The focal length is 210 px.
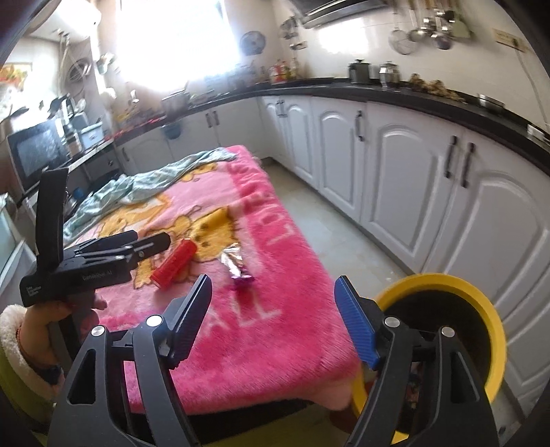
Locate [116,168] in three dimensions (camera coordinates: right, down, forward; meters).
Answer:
(-1.293, -0.472, 1.343)

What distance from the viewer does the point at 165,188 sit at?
57.9 cm

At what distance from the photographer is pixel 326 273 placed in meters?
0.27

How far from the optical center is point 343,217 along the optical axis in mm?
1206

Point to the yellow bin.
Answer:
(495, 340)

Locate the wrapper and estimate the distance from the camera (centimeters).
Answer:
(237, 265), 28.8 centimeters

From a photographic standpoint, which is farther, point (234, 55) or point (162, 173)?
point (234, 55)

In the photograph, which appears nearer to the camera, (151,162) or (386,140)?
(386,140)

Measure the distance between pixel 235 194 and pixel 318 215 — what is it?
0.89m

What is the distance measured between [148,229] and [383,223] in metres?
0.86

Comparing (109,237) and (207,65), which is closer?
(109,237)

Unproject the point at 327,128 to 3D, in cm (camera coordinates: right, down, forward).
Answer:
(26.6, -47.6, 93.6)

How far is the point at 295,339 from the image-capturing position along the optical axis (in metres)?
0.20

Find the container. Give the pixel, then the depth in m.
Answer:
(174, 263), 0.290 m

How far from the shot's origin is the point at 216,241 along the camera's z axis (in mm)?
351

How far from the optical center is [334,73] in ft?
4.37

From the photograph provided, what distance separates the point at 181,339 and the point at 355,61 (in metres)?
1.69

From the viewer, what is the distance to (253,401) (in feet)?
0.52

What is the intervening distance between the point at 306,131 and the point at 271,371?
3.960 feet

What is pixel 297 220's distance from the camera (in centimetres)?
128.0
